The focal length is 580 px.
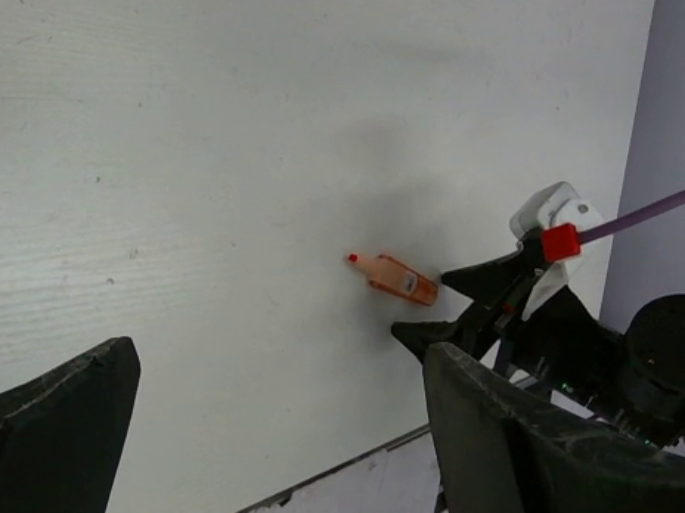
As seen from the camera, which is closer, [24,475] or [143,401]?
[24,475]

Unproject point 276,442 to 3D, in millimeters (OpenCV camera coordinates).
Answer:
(-49, 140, 424)

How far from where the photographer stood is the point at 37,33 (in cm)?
26.4

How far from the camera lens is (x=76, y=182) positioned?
0.288m

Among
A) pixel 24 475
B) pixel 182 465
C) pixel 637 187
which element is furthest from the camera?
pixel 637 187

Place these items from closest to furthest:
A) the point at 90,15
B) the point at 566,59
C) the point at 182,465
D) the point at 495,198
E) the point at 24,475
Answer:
1. the point at 24,475
2. the point at 90,15
3. the point at 182,465
4. the point at 495,198
5. the point at 566,59

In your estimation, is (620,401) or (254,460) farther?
(254,460)

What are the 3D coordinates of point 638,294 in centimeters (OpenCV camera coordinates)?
(40.3, 5.3, 81.7)

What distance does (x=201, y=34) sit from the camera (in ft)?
1.056

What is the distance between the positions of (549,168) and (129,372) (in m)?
0.559

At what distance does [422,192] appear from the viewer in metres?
0.484

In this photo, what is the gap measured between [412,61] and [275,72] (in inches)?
5.09

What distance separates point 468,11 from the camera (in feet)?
1.570

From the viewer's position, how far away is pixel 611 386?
0.372 m

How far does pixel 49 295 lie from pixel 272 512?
9.77 inches

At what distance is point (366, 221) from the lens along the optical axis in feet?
1.456

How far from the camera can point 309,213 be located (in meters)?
0.402

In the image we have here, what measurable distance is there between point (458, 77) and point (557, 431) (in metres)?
0.437

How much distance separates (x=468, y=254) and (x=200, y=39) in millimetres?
322

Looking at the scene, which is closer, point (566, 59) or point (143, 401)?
point (143, 401)

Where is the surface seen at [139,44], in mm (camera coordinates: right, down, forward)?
(-106, -110, 299)

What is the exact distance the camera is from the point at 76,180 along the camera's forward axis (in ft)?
0.946

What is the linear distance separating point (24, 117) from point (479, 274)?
1.130 ft
